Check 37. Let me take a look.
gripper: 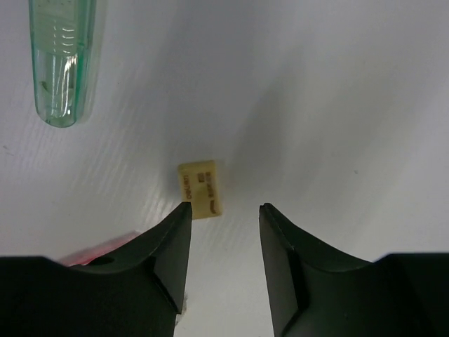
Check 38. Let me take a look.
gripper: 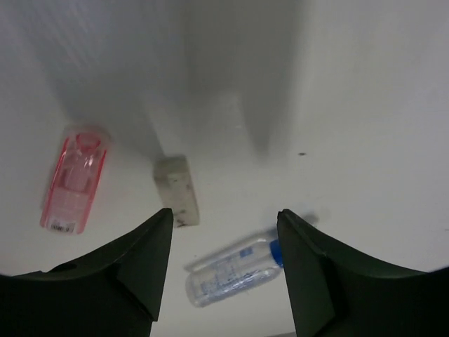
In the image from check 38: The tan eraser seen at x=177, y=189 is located 3.6 centimeters from the end effector's fingertips.
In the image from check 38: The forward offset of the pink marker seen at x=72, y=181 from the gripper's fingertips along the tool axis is 1.6 centimeters.
